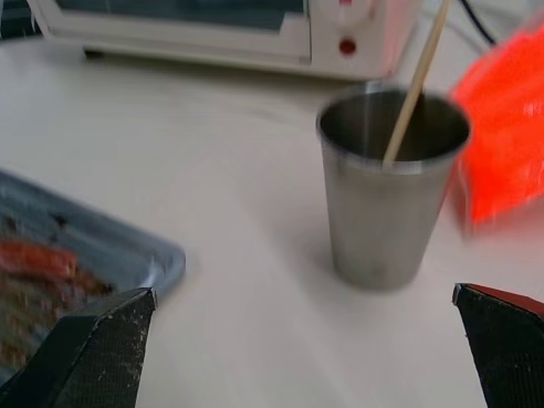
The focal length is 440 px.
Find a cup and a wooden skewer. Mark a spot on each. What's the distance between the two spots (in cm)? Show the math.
Cup: pixel (384, 207), depth: about 20.1 cm
Wooden skewer: pixel (388, 152), depth: about 21.0 cm
Gap across the image: about 2.8 cm
Depth gap = 21.0 - 20.1 = 0.9 cm
Total distance = sqrt(gap across the image^2 + depth gap^2) = sqrt(2.8^2 + 0.9^2) = 2.9 cm
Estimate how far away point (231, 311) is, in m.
0.245
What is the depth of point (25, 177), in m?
0.358
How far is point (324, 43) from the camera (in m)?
0.330
